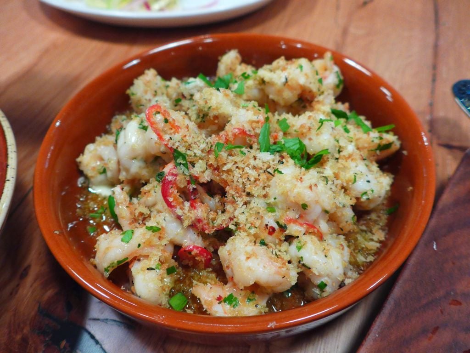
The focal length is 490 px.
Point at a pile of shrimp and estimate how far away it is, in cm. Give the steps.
Position in the image: (239, 184)
Opposite edges: (108, 205), (399, 146)
Size in pixels = √((399 - 108)² + (205 - 146)²) = 297 px
Physical size ≈ 13.0 cm
Depth = focal length · physical size / size in pixels = 490 · 13.0 / 297 = 21.4 cm
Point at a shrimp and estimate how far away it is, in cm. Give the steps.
Position in the image: (310, 196)
Opposite edges: (272, 178), (351, 222)
Size in pixels = √((351 - 272)² + (222 - 178)²) = 90 px
Physical size ≈ 3.8 cm
Depth = focal length · physical size / size in pixels = 490 · 3.8 / 90 = 20.7 cm
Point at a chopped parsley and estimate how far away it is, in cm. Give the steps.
Position in the image: (265, 138)
Opposite edges: (263, 151), (265, 122)
Size in pixels = √((265 - 263)² + (151 - 122)²) = 29 px
Physical size ≈ 1.3 cm
Depth = focal length · physical size / size in pixels = 490 · 1.3 / 29 = 22.0 cm
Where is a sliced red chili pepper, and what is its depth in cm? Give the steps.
Position in the image: (171, 189)
Opposite edges: (168, 163), (178, 217)
Size in pixels = √((178 - 168)² + (217 - 163)²) = 55 px
Physical size ≈ 2.3 cm
Depth = focal length · physical size / size in pixels = 490 · 2.3 / 55 = 20.5 cm
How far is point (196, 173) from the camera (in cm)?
20.8
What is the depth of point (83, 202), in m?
0.239
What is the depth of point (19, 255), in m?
0.230
